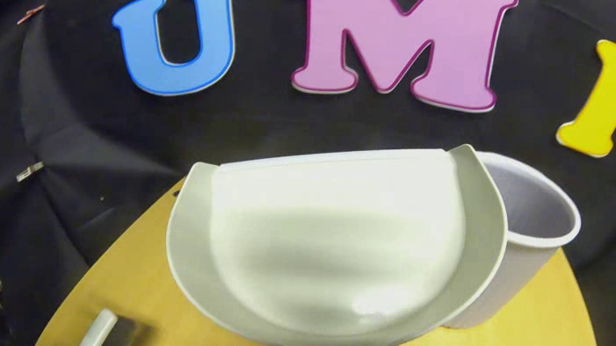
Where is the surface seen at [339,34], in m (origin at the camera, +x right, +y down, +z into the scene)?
(0.027, -0.162, 0.252)

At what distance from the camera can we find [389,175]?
173 millimetres

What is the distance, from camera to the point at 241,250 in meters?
0.166

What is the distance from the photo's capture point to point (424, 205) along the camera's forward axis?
6.31 inches

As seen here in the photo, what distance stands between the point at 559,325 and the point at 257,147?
472 mm

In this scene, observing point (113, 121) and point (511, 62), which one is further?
point (113, 121)

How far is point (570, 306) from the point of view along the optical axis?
19.4cm

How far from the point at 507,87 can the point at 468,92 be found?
4.5 cm

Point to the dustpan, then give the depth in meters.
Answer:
(337,248), 0.158 meters

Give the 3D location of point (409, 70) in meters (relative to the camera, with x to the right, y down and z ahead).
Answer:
(0.098, -0.123, 0.258)

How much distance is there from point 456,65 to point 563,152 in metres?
0.192

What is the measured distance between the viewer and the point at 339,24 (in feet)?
0.800

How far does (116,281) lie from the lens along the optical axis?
277mm

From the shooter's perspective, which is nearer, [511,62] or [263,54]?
[511,62]

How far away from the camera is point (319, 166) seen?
7.19 inches

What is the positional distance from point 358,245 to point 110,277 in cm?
34.0

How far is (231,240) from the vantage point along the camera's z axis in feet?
0.560

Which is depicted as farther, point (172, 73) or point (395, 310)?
point (172, 73)
